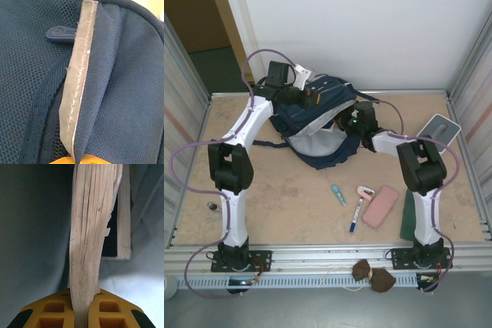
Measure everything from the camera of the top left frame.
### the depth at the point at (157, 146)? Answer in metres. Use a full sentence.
From the lens, the point at (157, 146) is about 0.10 metres away.

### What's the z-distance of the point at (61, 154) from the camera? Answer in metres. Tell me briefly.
The point at (61, 154) is at a depth of 0.10 metres.

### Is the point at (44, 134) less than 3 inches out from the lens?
No

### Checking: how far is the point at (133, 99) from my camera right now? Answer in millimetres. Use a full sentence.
From where the picture was taken, the point at (133, 99) is about 104 millimetres away.

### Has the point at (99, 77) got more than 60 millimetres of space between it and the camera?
Yes

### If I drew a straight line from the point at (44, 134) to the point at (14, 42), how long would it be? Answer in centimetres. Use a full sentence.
The segment joining the point at (44, 134) and the point at (14, 42) has a length of 6 centimetres.

